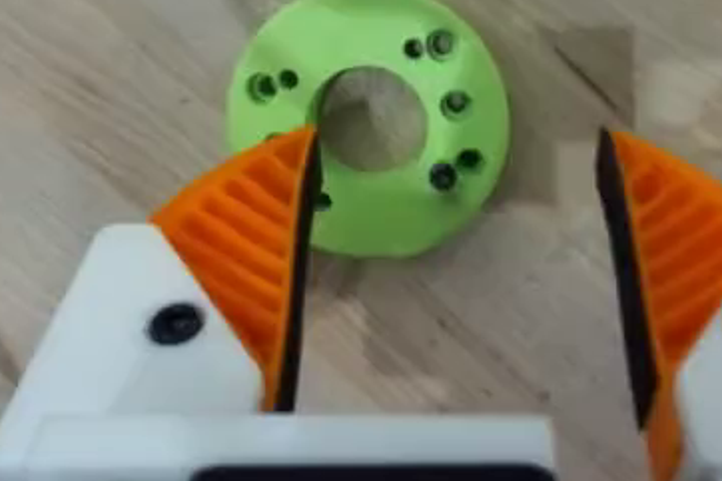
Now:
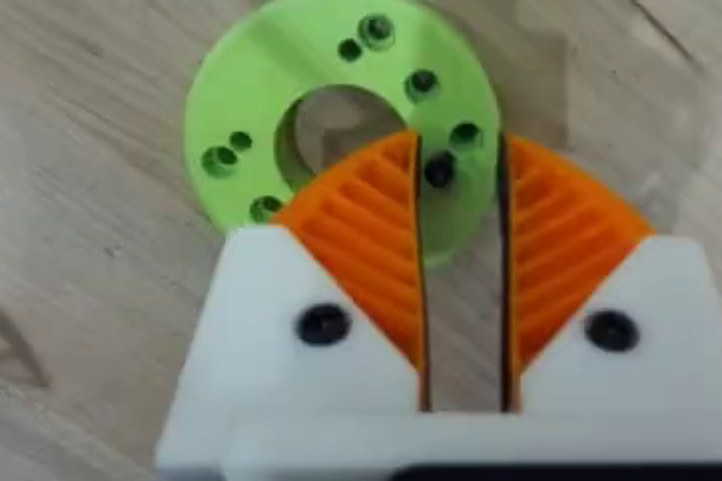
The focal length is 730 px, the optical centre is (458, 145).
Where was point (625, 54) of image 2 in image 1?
[554, 100]
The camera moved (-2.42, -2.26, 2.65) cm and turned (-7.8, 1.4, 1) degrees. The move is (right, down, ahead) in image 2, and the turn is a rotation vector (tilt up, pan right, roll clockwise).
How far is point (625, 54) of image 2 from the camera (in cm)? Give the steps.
In image 1: (554, 100)
Lens distortion: small
With the camera's turn undone = (554, 100) rotated by (7.8, -1.4, -1) degrees = (536, -3)
Disparity in x = 536 - 625 = -89 px
Pixels from centre = 536 - 458 = 78 px
Depth = (focal length * move right - pixels from centre * move ahead) / disparity = (730 * (-2.42) - 78 * 2.65) / (-89) = (-1766.6 - 206.7) / (-89) = -1973.3 / (-89) = 22.2 cm
